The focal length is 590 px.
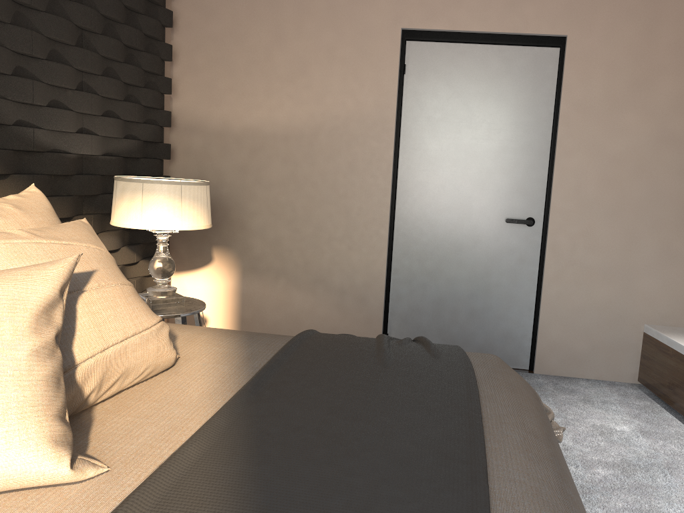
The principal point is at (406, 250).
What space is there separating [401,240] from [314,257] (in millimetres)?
574

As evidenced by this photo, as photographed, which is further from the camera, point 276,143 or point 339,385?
point 276,143

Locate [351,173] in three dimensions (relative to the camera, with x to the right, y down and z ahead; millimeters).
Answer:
(-349, -492, 3739)

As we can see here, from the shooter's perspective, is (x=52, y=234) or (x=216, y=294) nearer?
(x=52, y=234)

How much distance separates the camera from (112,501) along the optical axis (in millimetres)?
1011

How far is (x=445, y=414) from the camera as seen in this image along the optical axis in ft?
4.78

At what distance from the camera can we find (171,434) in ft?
4.16

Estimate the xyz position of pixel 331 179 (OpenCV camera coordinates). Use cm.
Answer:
(-48, -46, 376)

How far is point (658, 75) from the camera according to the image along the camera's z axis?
3471mm

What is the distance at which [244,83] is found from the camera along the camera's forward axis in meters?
3.74

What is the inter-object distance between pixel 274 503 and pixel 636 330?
314 centimetres

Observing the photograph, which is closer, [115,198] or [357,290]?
[115,198]

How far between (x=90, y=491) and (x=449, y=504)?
0.64 m

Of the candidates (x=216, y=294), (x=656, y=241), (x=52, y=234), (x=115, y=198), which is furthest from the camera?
(x=216, y=294)

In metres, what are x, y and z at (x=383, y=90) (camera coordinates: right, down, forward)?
(-0.14, -1.00, 3.66)

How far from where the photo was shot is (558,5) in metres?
3.48

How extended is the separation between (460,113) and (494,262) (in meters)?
0.97

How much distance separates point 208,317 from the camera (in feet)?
13.0

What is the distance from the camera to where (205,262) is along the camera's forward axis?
392 cm

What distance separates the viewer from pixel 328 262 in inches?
151

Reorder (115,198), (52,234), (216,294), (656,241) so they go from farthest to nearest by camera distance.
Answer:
1. (216,294)
2. (656,241)
3. (115,198)
4. (52,234)

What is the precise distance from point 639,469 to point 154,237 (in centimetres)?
292

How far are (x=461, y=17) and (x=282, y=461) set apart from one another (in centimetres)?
307
